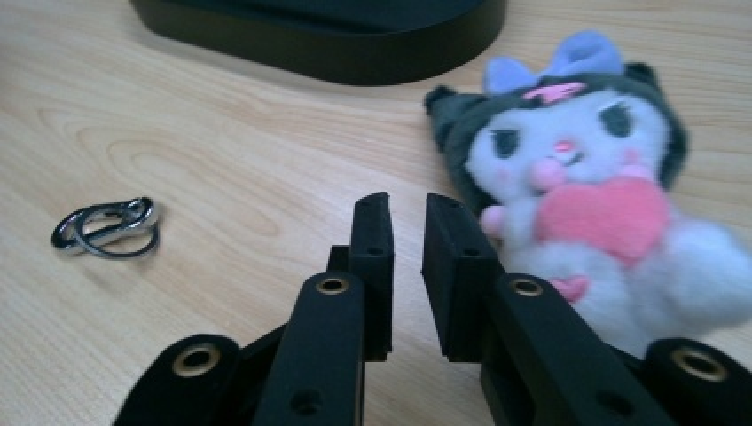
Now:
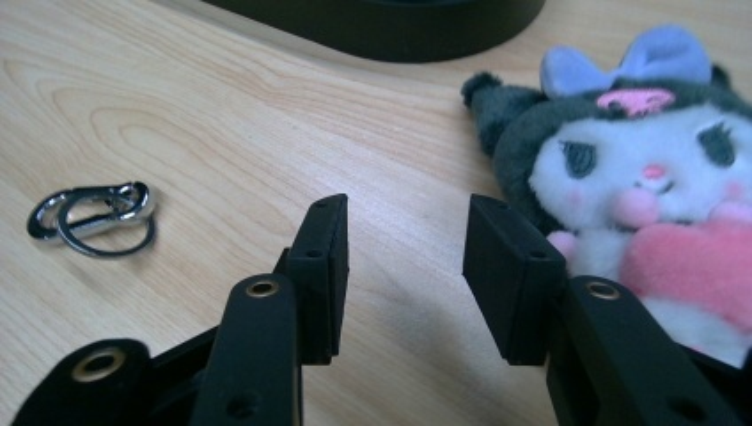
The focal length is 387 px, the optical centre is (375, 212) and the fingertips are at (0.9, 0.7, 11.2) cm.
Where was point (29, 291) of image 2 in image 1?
[50, 294]
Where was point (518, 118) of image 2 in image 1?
[462, 117]
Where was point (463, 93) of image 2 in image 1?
[425, 104]
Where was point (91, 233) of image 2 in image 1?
[103, 242]
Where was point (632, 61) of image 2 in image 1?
[557, 62]
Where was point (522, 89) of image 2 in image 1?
[470, 96]
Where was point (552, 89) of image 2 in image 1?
[488, 90]
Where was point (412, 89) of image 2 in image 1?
[384, 107]
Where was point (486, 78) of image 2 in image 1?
[442, 90]
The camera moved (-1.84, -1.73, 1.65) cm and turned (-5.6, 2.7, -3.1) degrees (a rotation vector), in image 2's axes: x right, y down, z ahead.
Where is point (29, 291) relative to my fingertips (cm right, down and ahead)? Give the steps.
Same point in image 1: (50, 294)
Lens distortion: small
With the camera's turn undone = (50, 294) rotated by (5.6, -2.7, 3.1) degrees = (19, 239)
Disparity in y = 239 - 291 = -52 px
Pixels from centre = 239 - 212 = 27 px
Depth = (focal length · move down - pixels from centre · move ahead) / disparity = (387 · (-1.73) - 27 · 1.65) / (-52) = (-669.51 - 44.55) / (-52) = -714.06 / (-52) = 13.7 cm
Right of the camera ≈ -12.4 cm
Down from the camera ≈ 2.8 cm
Offset = (right, down, depth) - fingertips = (-12.4, 2.8, 13.7) - (0.9, 0.7, 11.2) = (-13.3, 2.1, 2.5) cm
Would closing now pinch that exact spot? no
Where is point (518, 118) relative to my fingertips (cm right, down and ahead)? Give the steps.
Same point in image 1: (462, 117)
Lens distortion: small
With the camera's turn undone = (462, 117) rotated by (5.6, -2.7, 3.1) degrees = (451, 81)
Disparity in x = 451 - 518 = -67 px
Pixels from centre = 451 - 375 = 76 px
Depth = (focal length · move right - pixels from centre · move ahead) / disparity = (387 · (-1.84) - 76 · 1.65) / (-67) = (-712.08 - 125.4) / (-67) = -837.48 / (-67) = 12.5 cm
Right of the camera = (x - centre x) · depth / focal length = (518 - 375) · 12.5 / 387 = 4.6 cm
Down from the camera = (y - centre y) · depth / focal length = (118 - 212) · 12.5 / 387 = -3.0 cm
Offset = (right, down, depth) - fingertips = (4.6, -3.0, 12.5) - (0.9, 0.7, 11.2) = (3.7, -3.7, 1.3) cm
Would closing now pinch that exact spot? no
